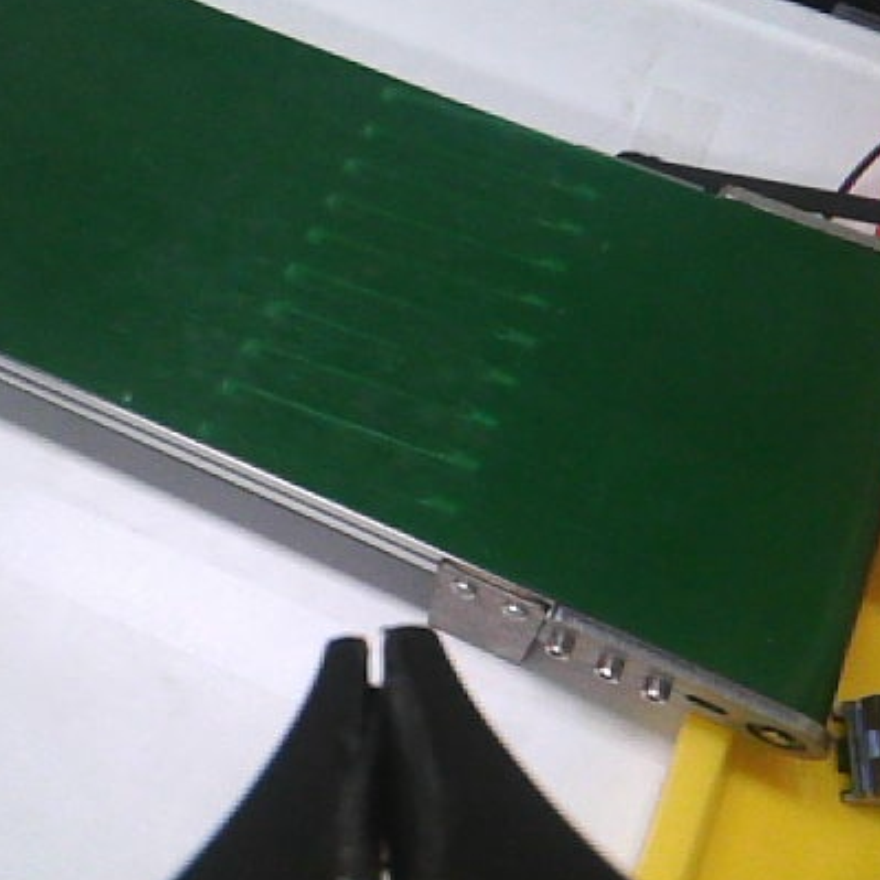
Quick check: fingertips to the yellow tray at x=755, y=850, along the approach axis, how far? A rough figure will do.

Close to 17 centimeters.

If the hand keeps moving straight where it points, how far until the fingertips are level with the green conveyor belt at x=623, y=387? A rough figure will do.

Around 21 centimeters forward.

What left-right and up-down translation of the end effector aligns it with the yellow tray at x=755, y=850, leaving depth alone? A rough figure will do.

Slide 12 centimeters to the right and 17 centimeters down.

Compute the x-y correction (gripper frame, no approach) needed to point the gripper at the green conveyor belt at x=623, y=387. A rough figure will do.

The in-plane displacement from the gripper axis to the green conveyor belt at x=623, y=387 amounts to 7 centimeters to the right and 3 centimeters down.

